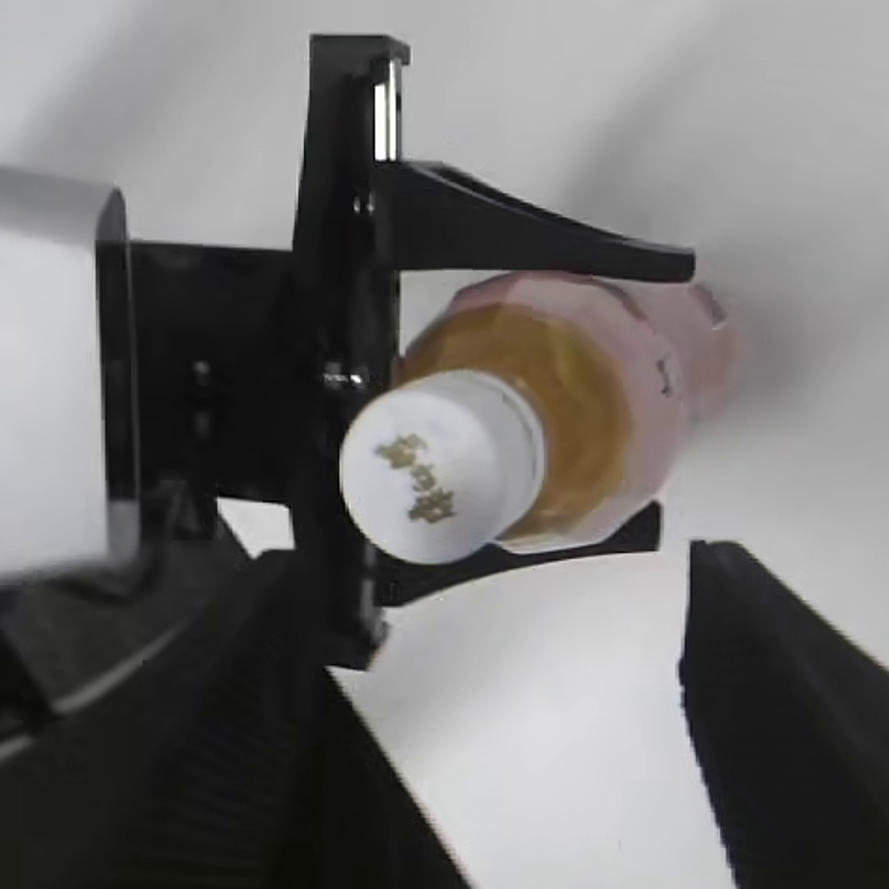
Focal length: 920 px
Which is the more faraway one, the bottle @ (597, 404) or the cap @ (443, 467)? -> The bottle.
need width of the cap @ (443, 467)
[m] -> 0.034 m.
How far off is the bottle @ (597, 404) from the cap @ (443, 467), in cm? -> 4.1 cm.
